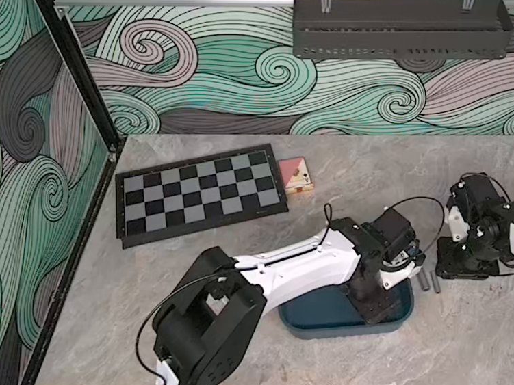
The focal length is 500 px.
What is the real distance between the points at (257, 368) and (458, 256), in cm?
40.2
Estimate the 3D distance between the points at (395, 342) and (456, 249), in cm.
22.2
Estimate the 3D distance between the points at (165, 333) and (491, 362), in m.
0.602
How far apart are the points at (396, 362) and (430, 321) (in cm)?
10.5
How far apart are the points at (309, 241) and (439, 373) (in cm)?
41.9
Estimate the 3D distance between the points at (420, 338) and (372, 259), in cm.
31.9
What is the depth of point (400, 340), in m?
0.909
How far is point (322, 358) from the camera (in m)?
0.889
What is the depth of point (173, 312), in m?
0.537
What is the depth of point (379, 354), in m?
0.892
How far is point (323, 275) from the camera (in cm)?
61.8
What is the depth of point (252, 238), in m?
1.058
